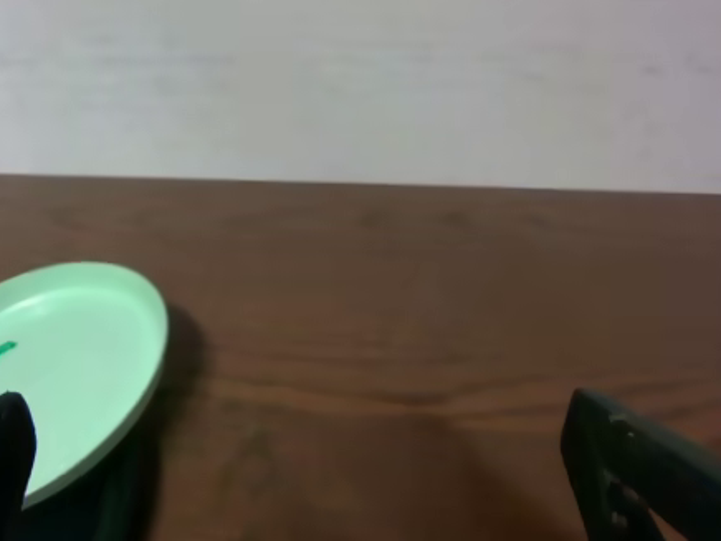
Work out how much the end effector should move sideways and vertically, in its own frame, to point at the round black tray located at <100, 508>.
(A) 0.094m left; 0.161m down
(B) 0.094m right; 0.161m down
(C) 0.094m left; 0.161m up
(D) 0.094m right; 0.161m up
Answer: (A)
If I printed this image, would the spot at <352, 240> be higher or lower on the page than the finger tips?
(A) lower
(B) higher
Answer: (B)
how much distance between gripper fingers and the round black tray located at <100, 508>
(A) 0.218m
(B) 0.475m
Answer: (A)
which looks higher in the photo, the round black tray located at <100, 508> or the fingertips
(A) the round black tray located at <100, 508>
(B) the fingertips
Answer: (B)
